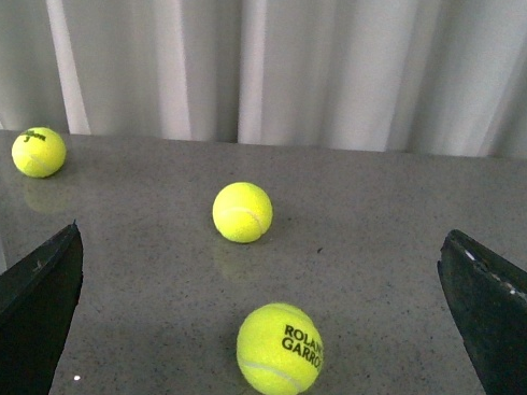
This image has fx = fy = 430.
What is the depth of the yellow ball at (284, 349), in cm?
33.5
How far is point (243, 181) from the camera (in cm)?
60.9
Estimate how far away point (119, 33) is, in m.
0.645
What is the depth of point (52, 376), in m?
0.087
